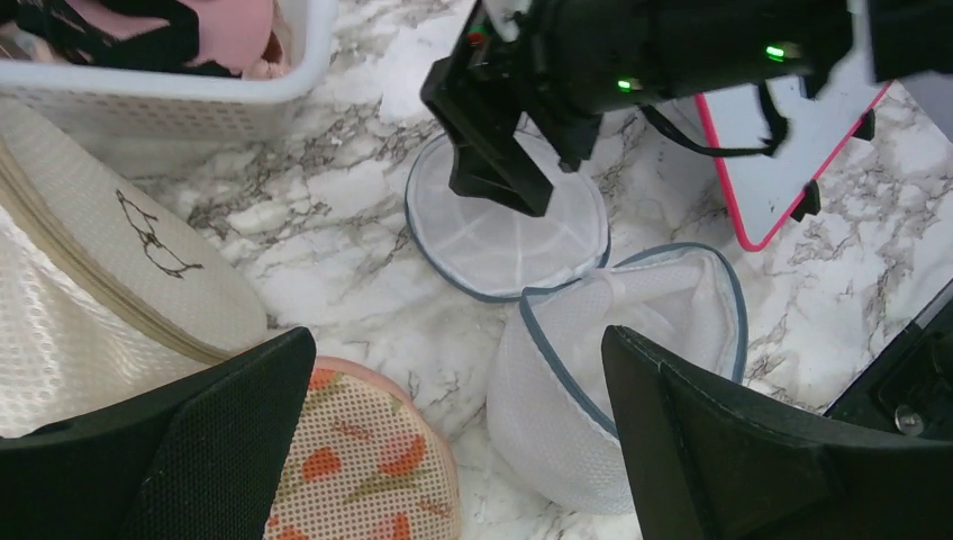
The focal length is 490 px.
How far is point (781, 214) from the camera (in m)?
0.41
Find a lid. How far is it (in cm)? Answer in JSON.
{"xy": [498, 252], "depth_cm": 35.4}
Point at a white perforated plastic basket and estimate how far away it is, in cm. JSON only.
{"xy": [107, 111], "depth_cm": 29.0}
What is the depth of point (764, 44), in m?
0.17
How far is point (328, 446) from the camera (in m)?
0.27
